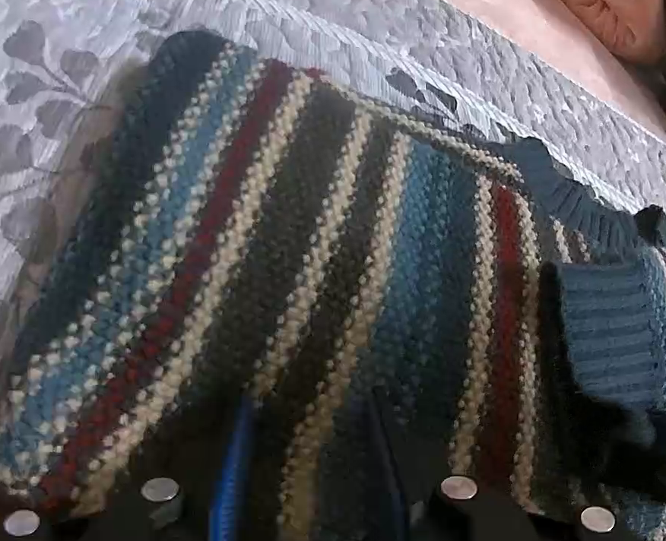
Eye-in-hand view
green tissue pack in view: No
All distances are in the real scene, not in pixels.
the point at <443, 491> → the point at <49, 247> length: 13 centimetres
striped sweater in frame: Yes
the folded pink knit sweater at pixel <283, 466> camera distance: Folded pink knit sweater not found
